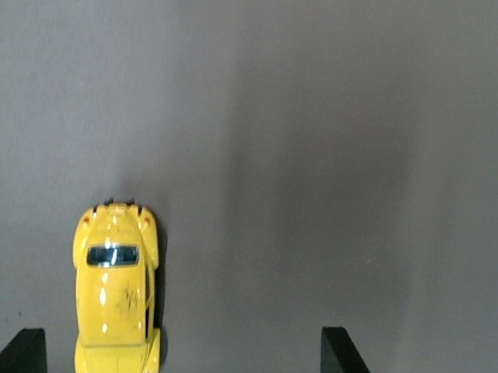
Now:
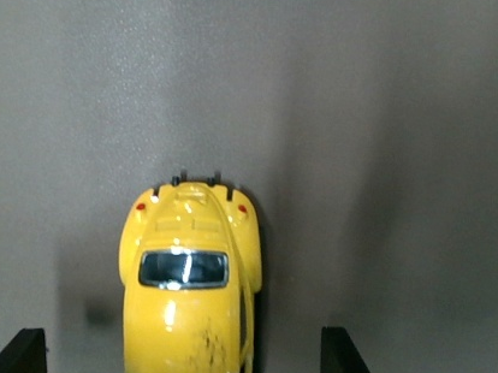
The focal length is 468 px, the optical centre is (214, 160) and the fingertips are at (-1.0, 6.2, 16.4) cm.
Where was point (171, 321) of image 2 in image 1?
[105, 285]
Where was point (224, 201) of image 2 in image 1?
[136, 215]
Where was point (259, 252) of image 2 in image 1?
[157, 244]
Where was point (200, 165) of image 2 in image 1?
[121, 194]
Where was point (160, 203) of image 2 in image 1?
[98, 218]
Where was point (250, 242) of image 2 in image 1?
[151, 239]
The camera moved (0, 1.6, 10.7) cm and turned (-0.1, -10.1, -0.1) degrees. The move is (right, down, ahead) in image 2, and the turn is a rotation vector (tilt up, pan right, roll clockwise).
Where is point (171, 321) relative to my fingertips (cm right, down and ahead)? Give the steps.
Match in image 1: (105, 285)
Lens distortion: small
Without the rotation = (105, 285) rotated by (0.1, 10.1, 0.1) degrees = (189, 281)
Disparity in y = 281 - 321 = -40 px
Pixels from centre = 281 - 160 = 121 px
Depth = (focal length * move down - pixels from centre * move ahead) / disparity = (468 * 1.6 - 121 * 10.7) / (-40) = (748.8 - 1294.7) / (-40) = -545.9 / (-40) = 13.6 cm
Right of the camera = (x - centre x) * depth / focal length = (171 - 214) * 13.6 / 468 = -1.2 cm
Down from the camera = (y - centre y) * depth / focal length = (321 - 160) * 13.6 / 468 = 4.7 cm
Offset = (right, down, depth) - fingertips = (-1.2, 4.7, 13.6) - (-1.0, 6.2, 16.4) = (-0.2, -1.5, -2.8) cm
Between the fingers? no
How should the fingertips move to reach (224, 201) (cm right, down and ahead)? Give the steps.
Match in image 1: (136, 215)
Lens distortion: small
Without the rotation = (136, 215) rotated by (0.1, 10.1, 0.1) degrees = (219, 213)
Disparity in y = 213 - 201 = 12 px
Pixels from centre = 213 - 160 = 53 px
Depth = (focal length * move down - pixels from centre * move ahead) / disparity = (468 * 1.6 - 53 * 10.7) / 12 = (748.8 - 567.1) / 12 = 181.7 / 12 = 15.1 cm
Right of the camera = (x - centre x) * depth / focal length = (224 - 214) * 15.1 / 468 = 0.3 cm
Down from the camera = (y - centre y) * depth / focal length = (201 - 160) * 15.1 / 468 = 1.3 cm
Offset = (right, down, depth) - fingertips = (0.3, 1.3, 15.1) - (-1.0, 6.2, 16.4) = (1.3, -4.9, -1.3) cm
Between the fingers? no
